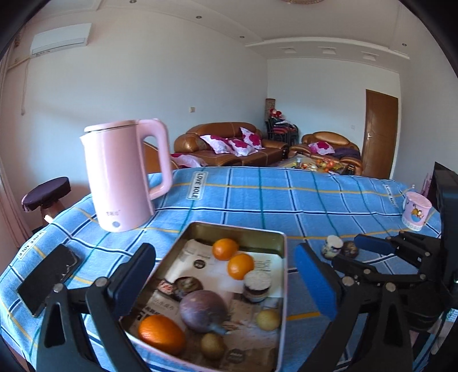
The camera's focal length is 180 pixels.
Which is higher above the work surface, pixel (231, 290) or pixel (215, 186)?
pixel (215, 186)

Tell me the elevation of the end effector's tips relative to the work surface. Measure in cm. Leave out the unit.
11.1

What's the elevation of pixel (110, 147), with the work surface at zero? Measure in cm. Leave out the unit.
16.4

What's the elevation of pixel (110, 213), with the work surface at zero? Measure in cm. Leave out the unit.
4.0

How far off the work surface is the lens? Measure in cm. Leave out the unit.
20.1

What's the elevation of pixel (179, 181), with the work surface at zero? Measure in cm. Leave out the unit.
3.3

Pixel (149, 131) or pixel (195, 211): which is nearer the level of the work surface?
pixel (195, 211)

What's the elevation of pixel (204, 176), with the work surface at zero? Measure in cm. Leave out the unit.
4.2

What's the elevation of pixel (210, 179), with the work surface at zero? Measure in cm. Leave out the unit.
3.7

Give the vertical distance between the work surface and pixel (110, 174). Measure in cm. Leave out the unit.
11.6

